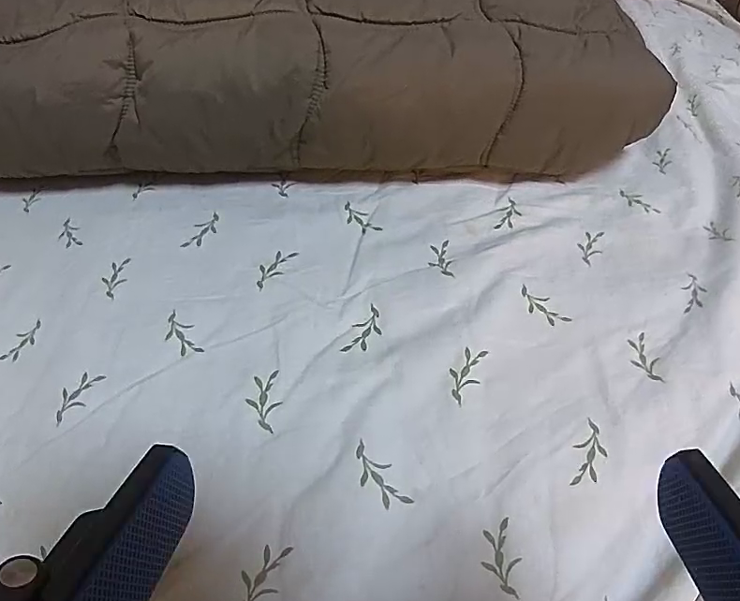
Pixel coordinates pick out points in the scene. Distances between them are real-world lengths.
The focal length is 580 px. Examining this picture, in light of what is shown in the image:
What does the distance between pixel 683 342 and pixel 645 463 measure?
69 mm

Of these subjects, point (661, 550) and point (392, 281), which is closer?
point (661, 550)

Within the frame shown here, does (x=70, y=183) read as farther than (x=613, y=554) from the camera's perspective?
Yes

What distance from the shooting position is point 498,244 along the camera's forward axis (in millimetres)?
280

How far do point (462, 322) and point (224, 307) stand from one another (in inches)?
4.23

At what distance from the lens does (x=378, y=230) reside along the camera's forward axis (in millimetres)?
289

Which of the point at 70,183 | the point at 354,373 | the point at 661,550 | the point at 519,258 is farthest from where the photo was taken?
the point at 70,183

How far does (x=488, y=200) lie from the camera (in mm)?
306

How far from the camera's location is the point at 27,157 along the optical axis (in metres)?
0.291

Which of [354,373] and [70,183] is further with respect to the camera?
[70,183]

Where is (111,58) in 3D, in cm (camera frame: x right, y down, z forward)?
(-14.0, -12.6, 26.6)

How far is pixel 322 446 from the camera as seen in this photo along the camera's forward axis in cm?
21.1

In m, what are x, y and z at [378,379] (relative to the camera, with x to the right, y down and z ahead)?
(0.003, 0.032, 0.230)

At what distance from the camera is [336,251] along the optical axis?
280mm

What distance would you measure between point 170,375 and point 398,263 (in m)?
0.117

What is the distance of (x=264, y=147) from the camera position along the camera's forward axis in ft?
0.958

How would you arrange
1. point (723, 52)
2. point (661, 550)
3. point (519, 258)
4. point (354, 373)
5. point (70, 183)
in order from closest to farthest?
point (661, 550), point (354, 373), point (519, 258), point (70, 183), point (723, 52)

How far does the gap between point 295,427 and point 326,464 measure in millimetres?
20

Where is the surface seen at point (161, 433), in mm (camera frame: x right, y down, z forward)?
(-85, 54, 219)

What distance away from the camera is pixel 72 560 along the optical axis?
75 millimetres

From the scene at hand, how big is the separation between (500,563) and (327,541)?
0.060 m

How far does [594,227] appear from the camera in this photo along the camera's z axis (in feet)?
0.958

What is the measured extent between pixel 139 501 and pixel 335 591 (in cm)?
10.7
